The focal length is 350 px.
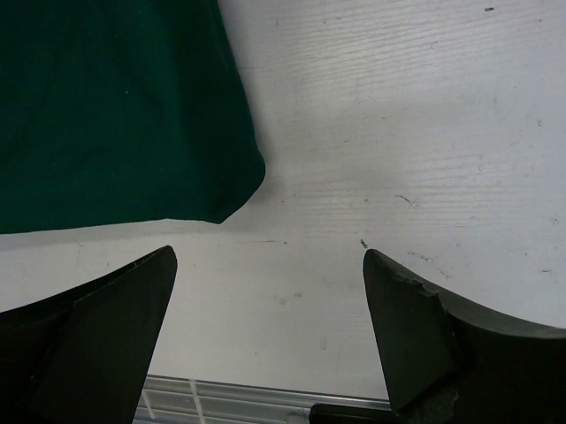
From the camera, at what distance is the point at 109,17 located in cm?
18.7

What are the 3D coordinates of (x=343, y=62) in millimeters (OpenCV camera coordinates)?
(40, -102, 226)

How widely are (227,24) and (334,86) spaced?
0.085 meters

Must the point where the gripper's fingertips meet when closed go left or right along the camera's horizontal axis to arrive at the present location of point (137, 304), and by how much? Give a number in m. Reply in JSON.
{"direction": "left", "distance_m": 0.040}

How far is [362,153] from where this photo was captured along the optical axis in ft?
0.796

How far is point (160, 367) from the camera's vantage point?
370 mm

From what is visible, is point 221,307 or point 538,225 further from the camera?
point 221,307

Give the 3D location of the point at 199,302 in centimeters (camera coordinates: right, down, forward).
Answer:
(-7.9, 8.0, 32.6)

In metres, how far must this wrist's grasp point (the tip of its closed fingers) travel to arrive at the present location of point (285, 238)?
0.131

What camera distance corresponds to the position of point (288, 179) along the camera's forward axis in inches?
10.35

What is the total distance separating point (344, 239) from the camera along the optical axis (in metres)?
0.268

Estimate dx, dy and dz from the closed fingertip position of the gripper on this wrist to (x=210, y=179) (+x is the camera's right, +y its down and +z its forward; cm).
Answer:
(-3.7, -3.9, 5.8)

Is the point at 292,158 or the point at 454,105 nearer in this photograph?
the point at 454,105

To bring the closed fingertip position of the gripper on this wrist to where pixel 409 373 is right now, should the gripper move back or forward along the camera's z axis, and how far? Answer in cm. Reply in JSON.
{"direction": "back", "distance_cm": 5.4}

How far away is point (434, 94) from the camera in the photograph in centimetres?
21.9

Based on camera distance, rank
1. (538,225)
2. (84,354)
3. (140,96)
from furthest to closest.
(538,225) > (140,96) > (84,354)

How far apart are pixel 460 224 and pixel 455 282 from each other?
0.046 meters

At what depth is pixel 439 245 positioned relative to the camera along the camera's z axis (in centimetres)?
25.0

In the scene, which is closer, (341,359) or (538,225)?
(538,225)

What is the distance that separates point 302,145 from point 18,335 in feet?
0.698

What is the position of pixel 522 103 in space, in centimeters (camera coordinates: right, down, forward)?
(14.5, -6.9, 20.8)

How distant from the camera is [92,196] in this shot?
0.225 metres

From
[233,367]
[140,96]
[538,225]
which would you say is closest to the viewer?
[140,96]

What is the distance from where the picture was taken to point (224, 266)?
0.305 meters

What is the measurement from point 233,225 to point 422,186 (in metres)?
0.149

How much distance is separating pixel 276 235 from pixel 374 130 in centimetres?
11.0

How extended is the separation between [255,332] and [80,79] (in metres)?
0.243
